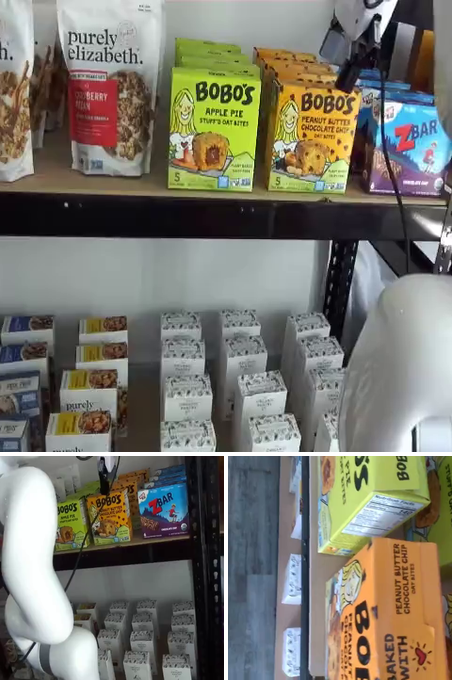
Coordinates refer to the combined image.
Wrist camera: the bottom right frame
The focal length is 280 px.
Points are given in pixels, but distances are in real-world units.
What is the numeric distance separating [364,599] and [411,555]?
0.04 metres

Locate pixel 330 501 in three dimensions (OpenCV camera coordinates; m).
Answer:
(-0.010, -0.068, 0.288)

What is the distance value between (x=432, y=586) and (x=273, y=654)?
2.862 feet

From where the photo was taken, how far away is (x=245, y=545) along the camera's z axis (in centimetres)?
103.9

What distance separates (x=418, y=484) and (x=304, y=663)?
236mm

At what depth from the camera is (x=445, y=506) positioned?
295mm

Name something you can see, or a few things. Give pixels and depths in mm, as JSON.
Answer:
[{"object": "orange box", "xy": [390, 614], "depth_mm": 176}]

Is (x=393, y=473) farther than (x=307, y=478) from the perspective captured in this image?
No

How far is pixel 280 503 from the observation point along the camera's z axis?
103.8 centimetres

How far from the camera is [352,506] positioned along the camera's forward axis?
0.760 feet

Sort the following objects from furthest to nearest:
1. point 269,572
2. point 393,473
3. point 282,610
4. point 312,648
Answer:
point 269,572 → point 282,610 → point 312,648 → point 393,473

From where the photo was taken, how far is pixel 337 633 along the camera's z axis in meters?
0.25

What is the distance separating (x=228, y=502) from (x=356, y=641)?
1013 millimetres

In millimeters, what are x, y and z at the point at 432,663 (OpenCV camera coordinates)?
(58, 59, 175)

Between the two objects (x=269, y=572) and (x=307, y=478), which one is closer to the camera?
(x=307, y=478)

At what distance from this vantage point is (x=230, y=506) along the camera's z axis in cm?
106.5

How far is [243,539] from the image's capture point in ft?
3.42

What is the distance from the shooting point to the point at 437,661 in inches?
6.93
